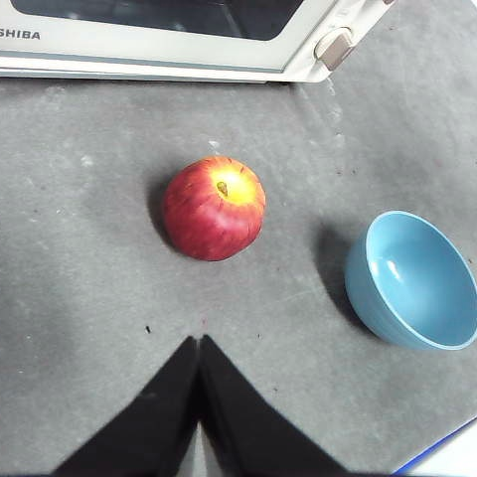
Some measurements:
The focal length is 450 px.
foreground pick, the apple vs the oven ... the apple
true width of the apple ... 3.0 inches
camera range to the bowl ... 16.7 inches
